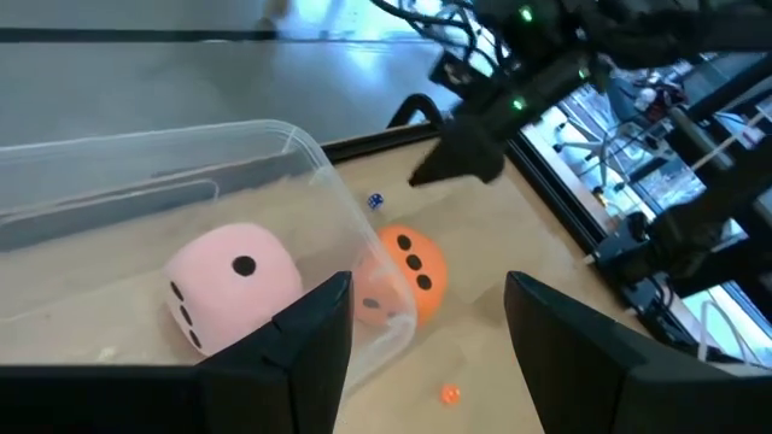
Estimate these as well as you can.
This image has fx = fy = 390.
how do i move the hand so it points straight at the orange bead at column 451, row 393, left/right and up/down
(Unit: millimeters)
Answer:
right by 55 millimeters, down by 255 millimeters
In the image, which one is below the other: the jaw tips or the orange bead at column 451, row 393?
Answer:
the orange bead at column 451, row 393
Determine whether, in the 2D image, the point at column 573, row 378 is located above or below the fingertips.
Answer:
below
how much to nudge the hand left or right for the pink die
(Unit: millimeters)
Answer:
left by 124 millimeters
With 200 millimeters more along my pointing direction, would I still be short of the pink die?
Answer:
no
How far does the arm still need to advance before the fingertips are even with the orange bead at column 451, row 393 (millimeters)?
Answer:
227 millimeters
